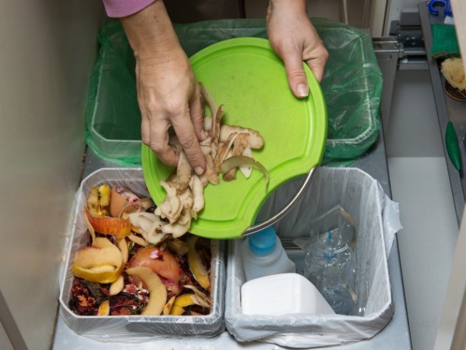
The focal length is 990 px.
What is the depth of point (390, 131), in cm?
209.6
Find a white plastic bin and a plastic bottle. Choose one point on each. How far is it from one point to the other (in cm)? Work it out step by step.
White plastic bin: at (367, 262), depth ≈ 161.2 cm
Plastic bottle: at (332, 272), depth ≈ 170.3 cm
Offset in the image plane ≈ 5.4 cm
Depth offset = 170.3 - 161.2 = 9.1 cm
Straight-line distance = √(offset in the image plane² + depth offset²) = √(5.4² + 9.1²) = 10.6 cm
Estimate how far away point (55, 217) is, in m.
1.550
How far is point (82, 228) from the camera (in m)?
1.617
